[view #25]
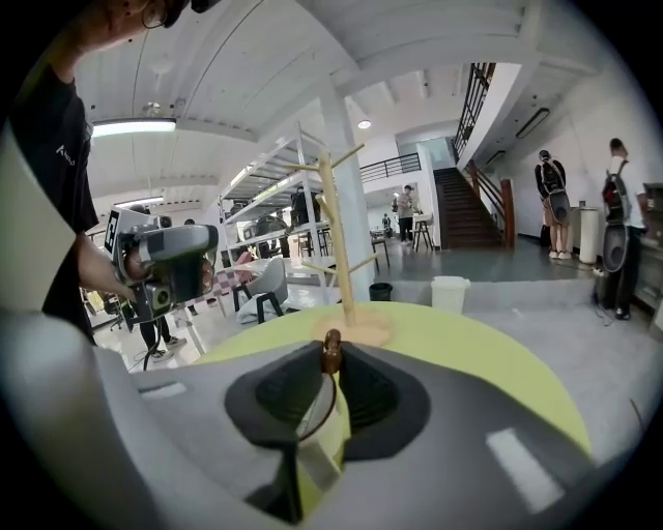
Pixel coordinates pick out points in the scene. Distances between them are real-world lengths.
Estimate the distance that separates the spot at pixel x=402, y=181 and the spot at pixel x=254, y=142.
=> About 6.25 m.
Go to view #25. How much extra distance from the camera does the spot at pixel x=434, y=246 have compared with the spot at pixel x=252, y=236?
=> About 0.93 m.
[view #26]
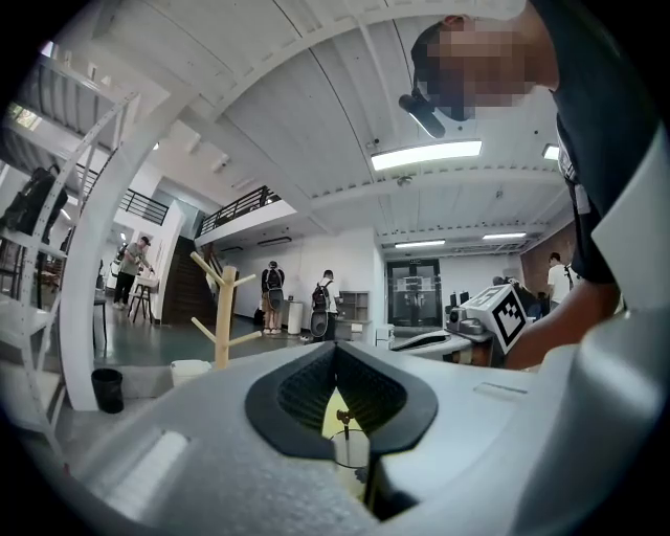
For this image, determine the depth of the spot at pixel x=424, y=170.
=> About 2.06 m.
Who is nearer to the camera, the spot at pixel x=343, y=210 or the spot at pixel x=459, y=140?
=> The spot at pixel x=459, y=140.
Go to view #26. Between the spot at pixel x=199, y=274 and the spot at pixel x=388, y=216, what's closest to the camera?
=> The spot at pixel x=388, y=216.
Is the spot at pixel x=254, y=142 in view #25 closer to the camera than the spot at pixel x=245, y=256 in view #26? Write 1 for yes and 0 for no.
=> 1
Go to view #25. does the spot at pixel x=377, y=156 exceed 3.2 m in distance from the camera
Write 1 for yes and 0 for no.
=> 1
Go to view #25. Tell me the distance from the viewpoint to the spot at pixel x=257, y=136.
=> About 2.19 m.
